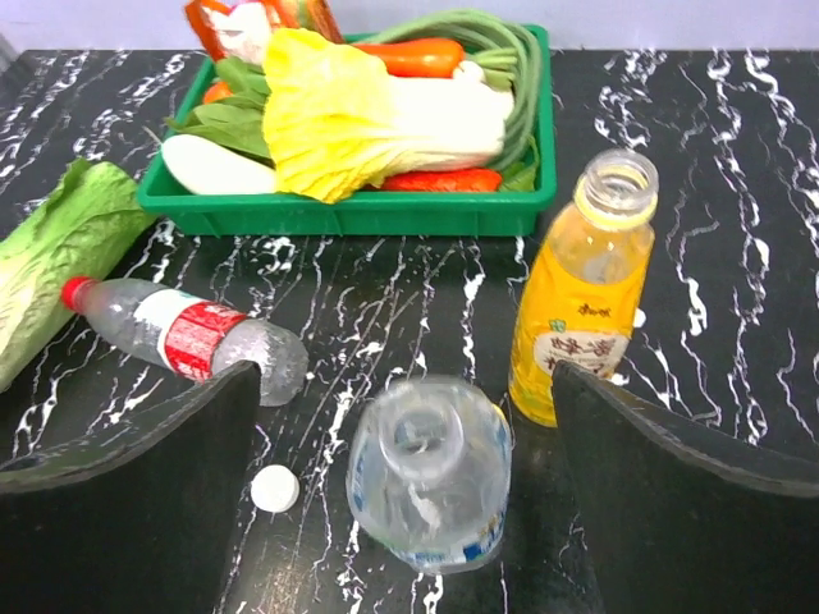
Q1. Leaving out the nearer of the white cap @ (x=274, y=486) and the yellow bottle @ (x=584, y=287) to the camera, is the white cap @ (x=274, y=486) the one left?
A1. yes

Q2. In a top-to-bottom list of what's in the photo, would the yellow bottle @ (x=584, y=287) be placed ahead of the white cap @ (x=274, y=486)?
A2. yes

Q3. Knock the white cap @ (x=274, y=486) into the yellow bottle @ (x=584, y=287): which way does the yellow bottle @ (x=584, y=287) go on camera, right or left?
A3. right

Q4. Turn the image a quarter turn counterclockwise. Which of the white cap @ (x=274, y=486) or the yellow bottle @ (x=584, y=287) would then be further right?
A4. the white cap

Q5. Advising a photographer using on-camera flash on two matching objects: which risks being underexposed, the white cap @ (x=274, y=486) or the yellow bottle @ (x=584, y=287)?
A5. the white cap

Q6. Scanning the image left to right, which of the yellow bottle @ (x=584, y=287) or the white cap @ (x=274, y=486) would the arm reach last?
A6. the yellow bottle

